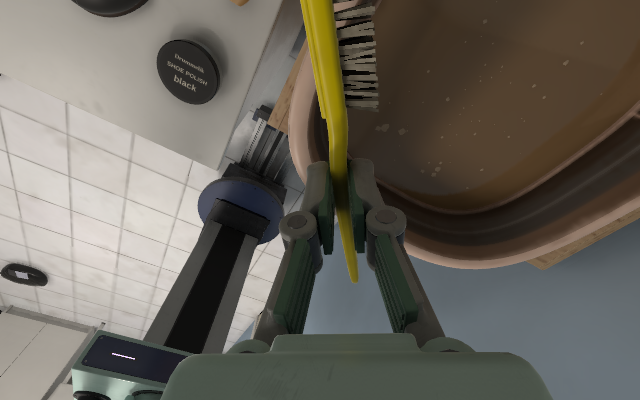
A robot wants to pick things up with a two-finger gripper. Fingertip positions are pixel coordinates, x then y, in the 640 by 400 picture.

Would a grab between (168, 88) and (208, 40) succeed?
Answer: Yes

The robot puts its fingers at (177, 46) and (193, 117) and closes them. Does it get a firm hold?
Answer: No

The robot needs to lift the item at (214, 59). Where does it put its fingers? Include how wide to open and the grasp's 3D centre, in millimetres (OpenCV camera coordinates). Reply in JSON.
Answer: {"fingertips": [[168, 33], [215, 103]], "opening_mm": 90, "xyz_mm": [-163, -166, 344]}

